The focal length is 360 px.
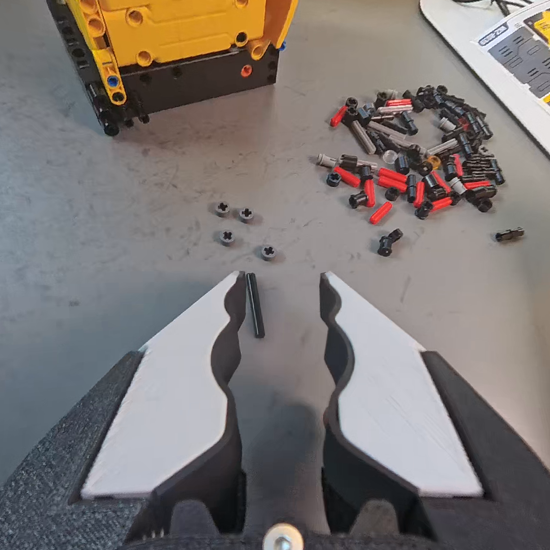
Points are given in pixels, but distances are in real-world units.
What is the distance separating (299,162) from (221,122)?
5.0 cm

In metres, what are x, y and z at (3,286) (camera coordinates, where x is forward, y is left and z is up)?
(0.158, 0.115, -0.007)

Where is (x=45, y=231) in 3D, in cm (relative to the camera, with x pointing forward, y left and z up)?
(17.2, 10.5, 1.8)

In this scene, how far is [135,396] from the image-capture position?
7.9 centimetres

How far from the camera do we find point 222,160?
0.204 metres

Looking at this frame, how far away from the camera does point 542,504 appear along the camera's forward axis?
5.5 cm

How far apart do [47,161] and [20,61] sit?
0.234 feet

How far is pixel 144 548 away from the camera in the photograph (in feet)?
0.156

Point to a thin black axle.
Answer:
(255, 306)

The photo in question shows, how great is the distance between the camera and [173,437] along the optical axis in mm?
69

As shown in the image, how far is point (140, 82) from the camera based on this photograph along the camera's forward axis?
0.638ft

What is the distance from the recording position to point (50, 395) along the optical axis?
0.460ft

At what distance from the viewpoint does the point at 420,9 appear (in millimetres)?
293

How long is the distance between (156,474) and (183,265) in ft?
0.392
